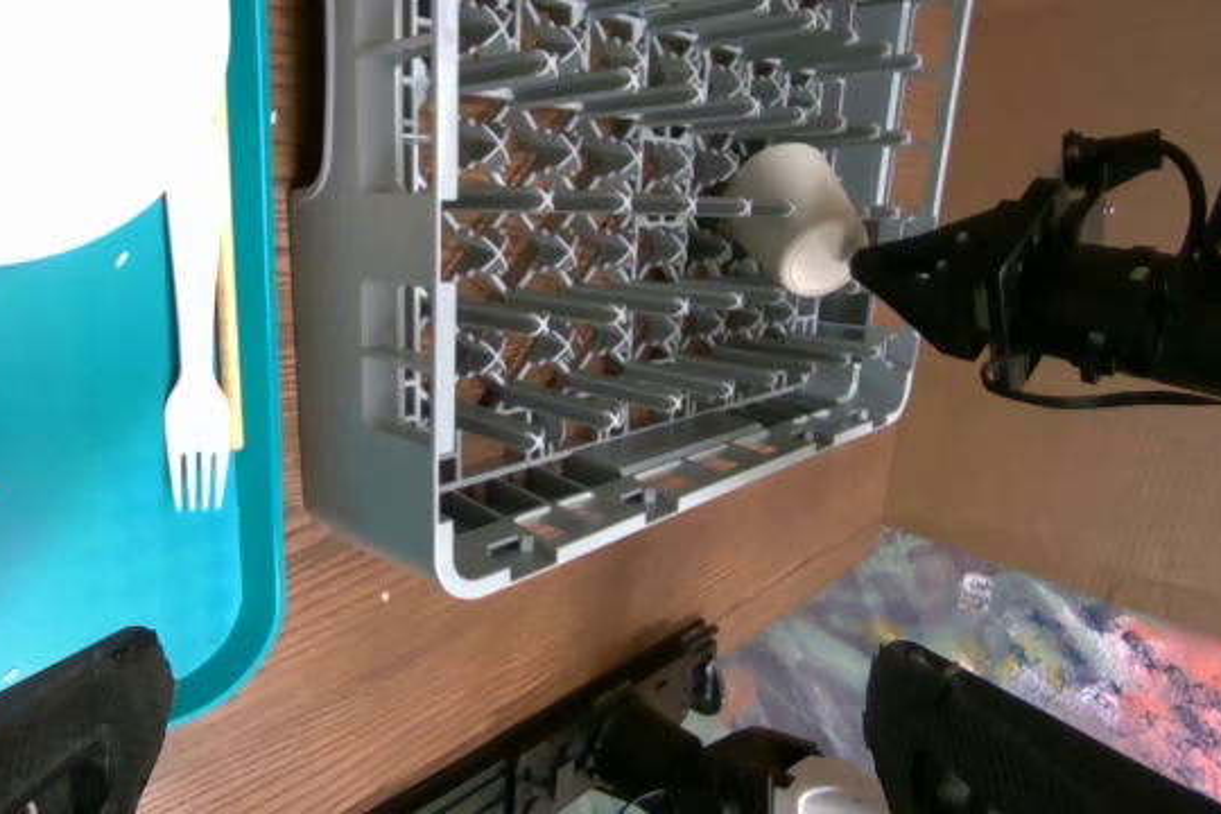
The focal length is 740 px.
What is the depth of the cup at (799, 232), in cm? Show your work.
Real size ≈ 10.2 cm
Endpoints: (755, 154), (832, 289)
Apparent size = sqrt((832 - 755)^2 + (289 - 154)^2) = 155 px
Depth = focal length * real size / apparent size = 740 * 10.2 / 155 = 48.7 cm
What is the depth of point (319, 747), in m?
0.398
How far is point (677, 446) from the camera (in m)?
0.478
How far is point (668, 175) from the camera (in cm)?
47.1
